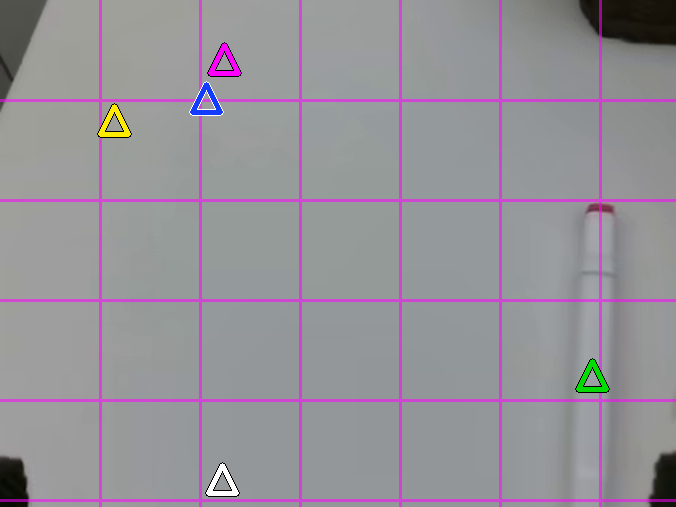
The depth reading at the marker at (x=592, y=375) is 36.3 centimeters.
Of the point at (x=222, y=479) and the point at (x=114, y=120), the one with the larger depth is the point at (x=114, y=120).
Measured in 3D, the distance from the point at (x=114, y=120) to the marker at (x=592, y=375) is 28.7 centimeters.
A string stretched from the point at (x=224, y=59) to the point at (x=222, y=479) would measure 23.9 centimeters.
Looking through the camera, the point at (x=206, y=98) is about 45.0 centimeters away.
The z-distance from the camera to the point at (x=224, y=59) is 46.2 centimeters.
